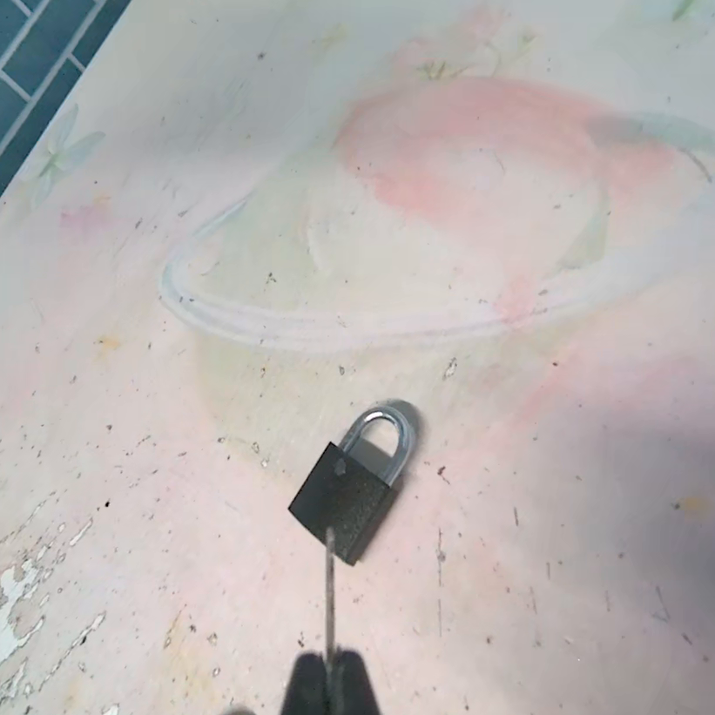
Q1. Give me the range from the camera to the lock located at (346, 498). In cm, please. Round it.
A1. Approx. 21 cm

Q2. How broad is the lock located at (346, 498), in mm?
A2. Approx. 31 mm

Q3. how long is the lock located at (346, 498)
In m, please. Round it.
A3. Approx. 0.05 m

